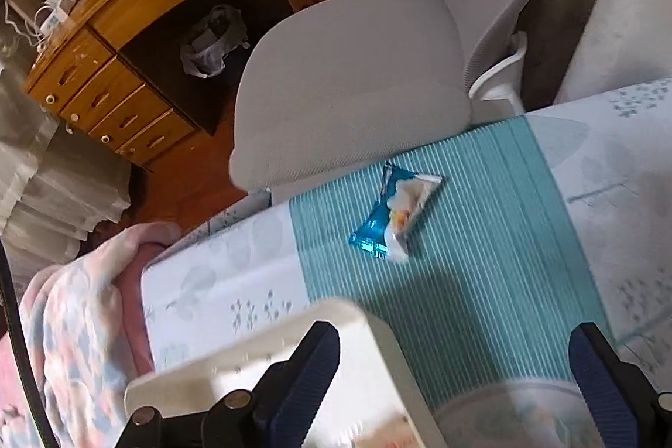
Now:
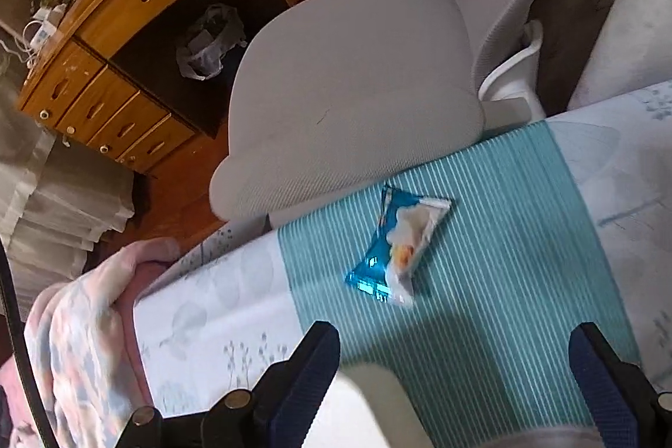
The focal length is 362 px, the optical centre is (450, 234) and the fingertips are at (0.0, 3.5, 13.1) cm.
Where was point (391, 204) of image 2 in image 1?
[391, 177]
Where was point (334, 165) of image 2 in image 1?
[339, 146]
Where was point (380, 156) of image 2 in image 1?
[380, 141]
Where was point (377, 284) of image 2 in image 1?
[376, 243]
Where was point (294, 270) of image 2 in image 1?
[302, 234]
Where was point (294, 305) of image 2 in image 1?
[300, 266]
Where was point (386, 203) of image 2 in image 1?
[386, 177]
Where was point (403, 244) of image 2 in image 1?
[400, 209]
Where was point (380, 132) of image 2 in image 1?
[383, 119]
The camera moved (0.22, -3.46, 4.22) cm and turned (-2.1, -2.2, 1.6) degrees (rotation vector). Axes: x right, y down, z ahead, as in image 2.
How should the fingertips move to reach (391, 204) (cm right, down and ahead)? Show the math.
Same point in image 1: (391, 177)
Lens distortion: small
Without the rotation = (391, 177) rotated by (2.1, 2.2, -1.6) degrees = (403, 165)
Shift in y = 165 - 204 = -39 px
Pixels from centre = 165 - 234 = -69 px
Depth = (focal length * move down - pixels from centre * move ahead) / shift = (362 * (-3.46) - (-69) * 4.22) / (-39) = (-1252.52 - (-291.18)) / (-39) = -961.34 / (-39) = 24.6 cm
Right of the camera = (x - centre x) * depth / focal length = (391 - 450) * 24.6 / 362 = -4.0 cm
Down from the camera = (y - centre y) * depth / focal length = (204 - 234) * 24.6 / 362 = -2.0 cm
From the fingertips = (right, down, depth) - fingertips = (-4.0, -2.0, 24.6) - (0.0, 3.5, 13.1) = (-4.0, -5.5, 11.5) cm
Would the fingertips close on that exact spot? no
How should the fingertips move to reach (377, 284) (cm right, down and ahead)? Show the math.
Same point in image 1: (376, 243)
Lens distortion: small
Without the rotation = (376, 243) rotated by (2.1, 2.2, -1.6) degrees = (390, 232)
Shift in y = 232 - 284 = -52 px
Pixels from centre = 232 - 234 = -2 px
Depth = (focal length * move down - pixels from centre * move ahead) / shift = (362 * (-3.46) - (-2) * 4.22) / (-52) = (-1252.52 - (-8.44)) / (-52) = -1244.08 / (-52) = 23.9 cm
Right of the camera ≈ -4.9 cm
Down from the camera ≈ 3.4 cm
From the fingertips = (right, down, depth) - fingertips = (-4.9, 3.4, 23.9) - (0.0, 3.5, 13.1) = (-4.9, -0.1, 10.8) cm
Would the fingertips close on that exact spot? no
